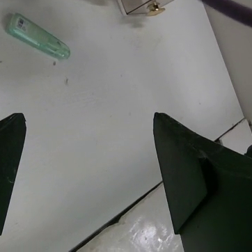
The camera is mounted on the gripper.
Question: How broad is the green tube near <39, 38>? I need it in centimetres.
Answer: 2.6 cm

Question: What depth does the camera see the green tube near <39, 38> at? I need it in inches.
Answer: 12.7 in

